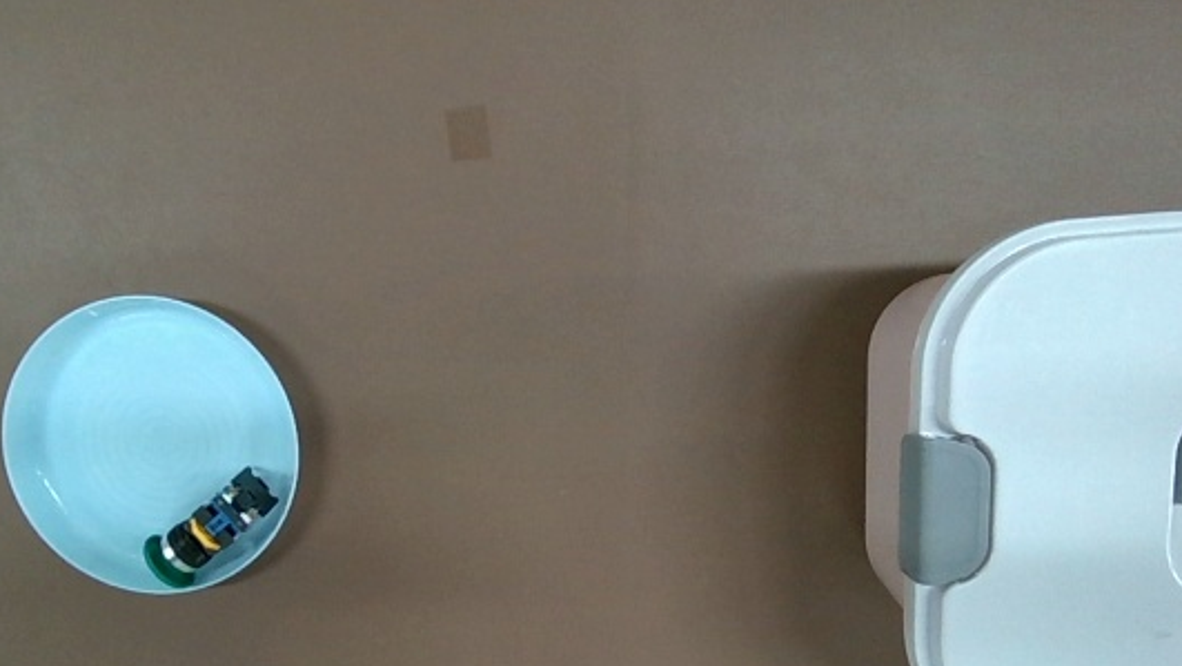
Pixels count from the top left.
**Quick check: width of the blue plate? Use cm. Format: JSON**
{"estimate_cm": 18.7}

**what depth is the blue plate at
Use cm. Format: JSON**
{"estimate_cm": 53.8}

